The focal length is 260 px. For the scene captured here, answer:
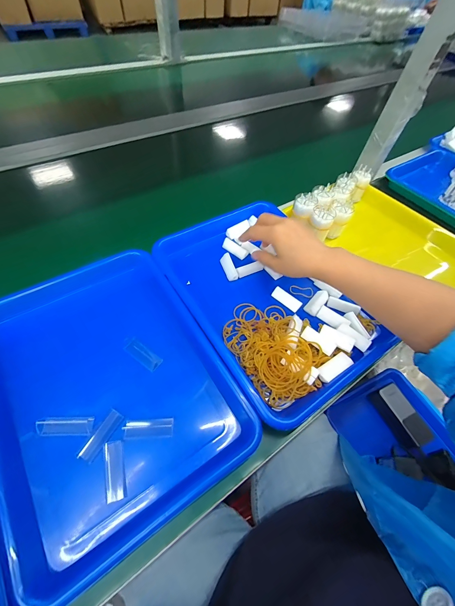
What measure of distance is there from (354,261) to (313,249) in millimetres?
50

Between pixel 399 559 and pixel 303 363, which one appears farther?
pixel 303 363

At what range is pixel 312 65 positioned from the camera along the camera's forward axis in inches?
58.28

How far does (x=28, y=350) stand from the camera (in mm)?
332

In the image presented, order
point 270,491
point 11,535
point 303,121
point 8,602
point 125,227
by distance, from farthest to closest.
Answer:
point 303,121 > point 125,227 > point 270,491 > point 11,535 > point 8,602

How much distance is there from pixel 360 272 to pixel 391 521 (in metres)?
0.236

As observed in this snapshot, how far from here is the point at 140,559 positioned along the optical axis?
0.240 metres

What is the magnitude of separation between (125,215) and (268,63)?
4.572ft

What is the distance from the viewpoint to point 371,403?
23.54 inches

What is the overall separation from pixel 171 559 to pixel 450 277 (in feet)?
2.170

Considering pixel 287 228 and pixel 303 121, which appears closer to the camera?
pixel 287 228

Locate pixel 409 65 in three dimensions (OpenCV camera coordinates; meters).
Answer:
(0.311, -0.406, 0.441)

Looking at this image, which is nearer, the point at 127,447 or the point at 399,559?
the point at 399,559

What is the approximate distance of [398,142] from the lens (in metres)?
1.665

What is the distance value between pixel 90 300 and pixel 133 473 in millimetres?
238

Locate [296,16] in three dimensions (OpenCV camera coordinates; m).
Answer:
(0.363, -1.514, 1.362)

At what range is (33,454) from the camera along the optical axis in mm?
270

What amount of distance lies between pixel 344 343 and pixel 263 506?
0.306m

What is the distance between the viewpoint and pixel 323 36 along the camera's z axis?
4.105 ft

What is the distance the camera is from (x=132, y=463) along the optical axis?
276mm

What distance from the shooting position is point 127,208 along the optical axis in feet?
2.884

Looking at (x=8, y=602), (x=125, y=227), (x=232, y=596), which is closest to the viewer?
(x=8, y=602)

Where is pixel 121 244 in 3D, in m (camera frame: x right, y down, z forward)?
(-0.363, -0.201, 0.885)
